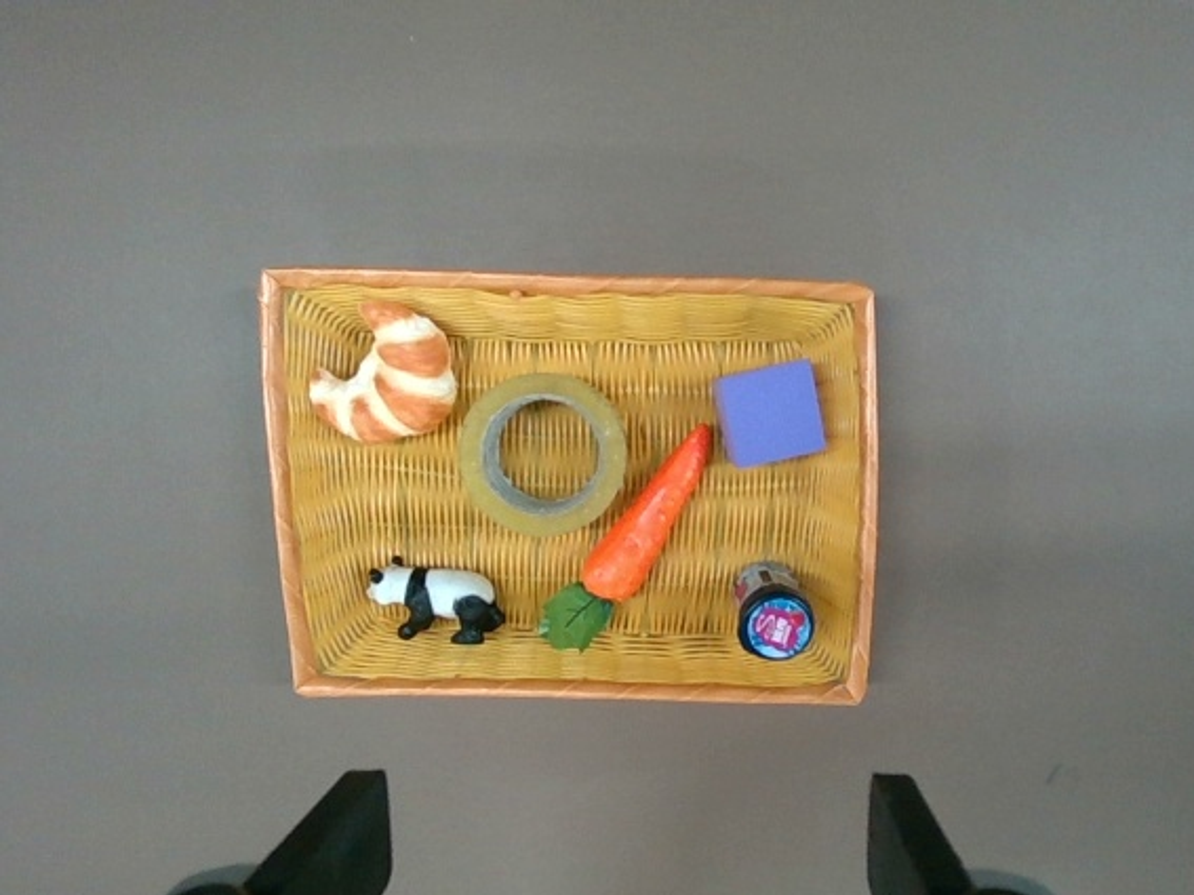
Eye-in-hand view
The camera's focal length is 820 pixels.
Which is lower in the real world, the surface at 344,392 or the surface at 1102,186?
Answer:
surface at 1102,186
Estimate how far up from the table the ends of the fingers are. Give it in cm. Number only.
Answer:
44.7
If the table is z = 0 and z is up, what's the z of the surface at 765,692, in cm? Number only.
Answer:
6.3
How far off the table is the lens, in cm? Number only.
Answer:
60.1
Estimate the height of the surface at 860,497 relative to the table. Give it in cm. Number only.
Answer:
6.3
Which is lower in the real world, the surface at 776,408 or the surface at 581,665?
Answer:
surface at 581,665
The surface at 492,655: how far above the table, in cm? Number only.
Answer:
3.5
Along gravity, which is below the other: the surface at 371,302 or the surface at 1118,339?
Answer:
surface at 1118,339
